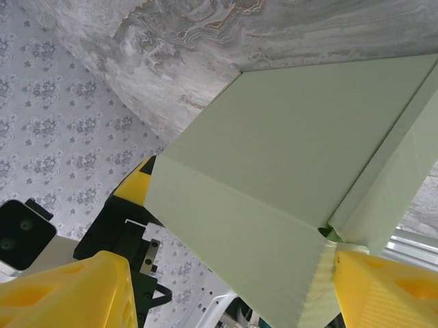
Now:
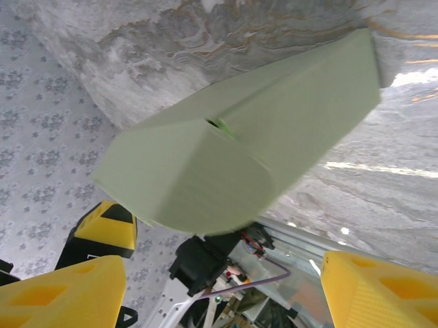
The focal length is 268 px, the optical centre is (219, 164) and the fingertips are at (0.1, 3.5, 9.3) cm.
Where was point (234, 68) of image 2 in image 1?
[250, 35]
